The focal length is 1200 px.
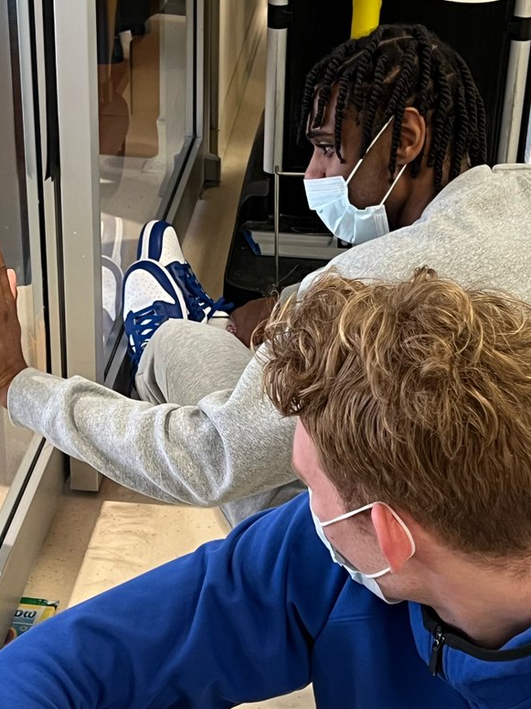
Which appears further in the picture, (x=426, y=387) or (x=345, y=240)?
(x=345, y=240)

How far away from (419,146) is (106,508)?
2.93ft

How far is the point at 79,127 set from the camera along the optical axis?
180cm

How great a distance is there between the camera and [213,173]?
10.6ft

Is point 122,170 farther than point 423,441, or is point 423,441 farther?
point 122,170

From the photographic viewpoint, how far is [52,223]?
1.90 meters

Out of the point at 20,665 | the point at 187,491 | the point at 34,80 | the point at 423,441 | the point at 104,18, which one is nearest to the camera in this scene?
the point at 423,441

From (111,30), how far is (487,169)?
1031 mm

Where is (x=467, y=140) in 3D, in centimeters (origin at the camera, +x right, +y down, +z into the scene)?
(28, -30, 168)

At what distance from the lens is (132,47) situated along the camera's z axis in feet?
8.12

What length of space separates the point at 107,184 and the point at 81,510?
0.63 m

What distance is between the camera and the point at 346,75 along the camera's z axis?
1.68 m

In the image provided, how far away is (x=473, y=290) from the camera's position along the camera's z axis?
1012mm

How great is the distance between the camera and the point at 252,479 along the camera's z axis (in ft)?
4.77

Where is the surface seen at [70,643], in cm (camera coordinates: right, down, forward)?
(-18, 26, 109)

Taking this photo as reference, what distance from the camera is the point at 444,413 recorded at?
0.86 metres

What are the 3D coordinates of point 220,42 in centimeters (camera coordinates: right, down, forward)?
(-12, -86, 327)

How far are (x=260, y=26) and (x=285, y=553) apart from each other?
3.32 m

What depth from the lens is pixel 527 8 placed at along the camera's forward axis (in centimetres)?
249

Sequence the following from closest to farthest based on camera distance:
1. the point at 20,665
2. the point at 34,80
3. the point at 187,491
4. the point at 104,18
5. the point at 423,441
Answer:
the point at 423,441 < the point at 20,665 < the point at 187,491 < the point at 34,80 < the point at 104,18

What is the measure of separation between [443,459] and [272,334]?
0.67ft

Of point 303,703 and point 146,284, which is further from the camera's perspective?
point 146,284

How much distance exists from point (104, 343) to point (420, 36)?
851 millimetres
